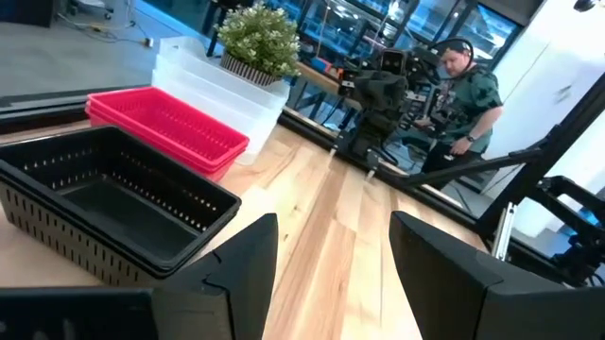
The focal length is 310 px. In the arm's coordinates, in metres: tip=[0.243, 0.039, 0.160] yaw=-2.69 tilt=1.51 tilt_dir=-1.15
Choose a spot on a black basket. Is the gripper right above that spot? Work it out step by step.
Black basket: pixel (99, 196)
Spot straight below the gripper: below the picture
Offset right in the picture ≈ -0.155 m
Offset up in the picture ≈ 0.169 m
Picture right, in the arm's axes = (cos(yaw), sin(yaw)) = (cos(-2.69), sin(-2.69)) = (-0.900, -0.436)
Picture up, in the arm's axes = (-sin(yaw), cos(yaw)) = (0.436, -0.900)
Move = offset right × picture right + offset up × picture up = -0.155 × (-0.900, -0.436) + 0.169 × (0.436, -0.900) = (0.213, -0.085) m
New position = tip + move = (0.243, 0.039) + (0.213, -0.085) = (0.456, -0.046) m
Distance to move = √(0.213² + (-0.085)²) = 0.229 m
Lined up (within 0.02 m)? 0.229 ≥ 0.02, so no
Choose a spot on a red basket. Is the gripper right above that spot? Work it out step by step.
Red basket: pixel (183, 132)
Spot straight below the gripper: below the picture
Offset right in the picture ≈ -0.137 m
Offset up in the picture ≈ 0.316 m
Picture right, in the arm's axes = (cos(yaw), sin(yaw)) = (cos(-2.69), sin(-2.69)) = (-0.900, -0.436)
Picture up, in the arm's axes = (-sin(yaw), cos(yaw)) = (0.436, -0.900)
Move = offset right × picture right + offset up × picture up = -0.137 × (-0.900, -0.436) + 0.316 × (0.436, -0.900) = (0.261, -0.225) m
New position = tip + move = (0.243, 0.039) + (0.261, -0.225) = (0.504, -0.186) m
Distance to move = √(0.261² + (-0.225)²) = 0.345 m
Lined up (within 0.02 m)? 0.345 ≥ 0.02, so no
